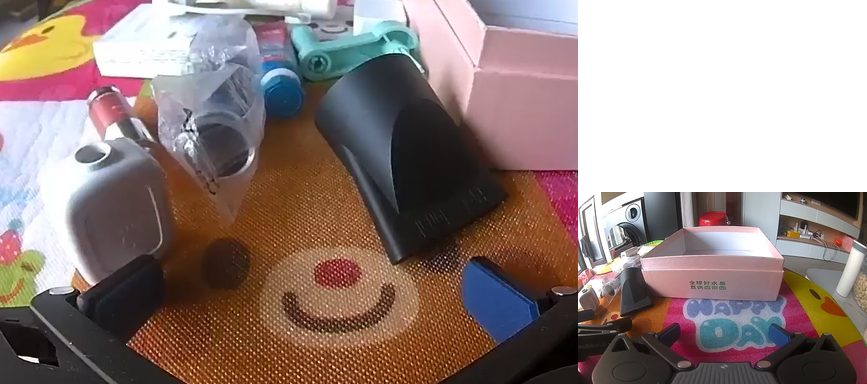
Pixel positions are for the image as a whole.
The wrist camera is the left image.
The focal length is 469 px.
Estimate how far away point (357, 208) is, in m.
0.187
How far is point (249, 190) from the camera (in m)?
0.195
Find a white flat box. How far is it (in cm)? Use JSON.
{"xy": [141, 46], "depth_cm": 25.8}
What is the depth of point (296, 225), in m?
0.180
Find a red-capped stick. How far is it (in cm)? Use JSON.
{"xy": [110, 111], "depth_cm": 20.6}
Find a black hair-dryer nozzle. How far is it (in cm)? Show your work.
Pixel: (403, 152)
Endpoints: (350, 71), (453, 233)
Apparent size = sqrt((453 - 350)^2 + (233 - 71)^2) = 192 px
Physical size ≈ 7.2 cm
Depth = focal length * physical size / apparent size = 469 * 7.2 / 192 = 17.6 cm
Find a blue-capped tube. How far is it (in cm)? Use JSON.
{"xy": [282, 80], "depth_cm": 22.3}
